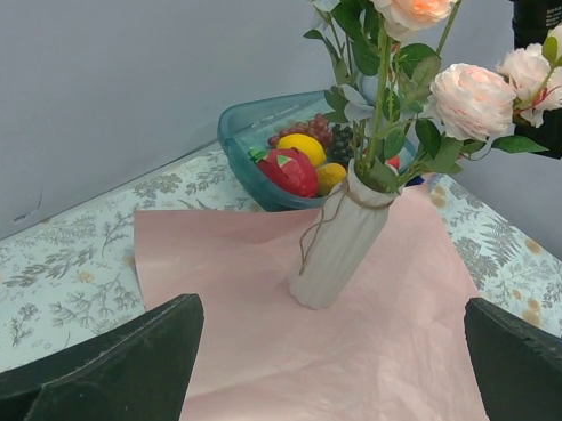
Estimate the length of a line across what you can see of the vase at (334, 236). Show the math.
True size ≈ 8.0 cm
Opposite edges: (314, 223), (365, 256)
Size in the image = sqrt((365 - 314)^2 + (256 - 223)^2) = 61 px
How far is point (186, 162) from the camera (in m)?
0.763
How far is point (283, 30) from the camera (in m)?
0.792
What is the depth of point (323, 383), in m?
0.600
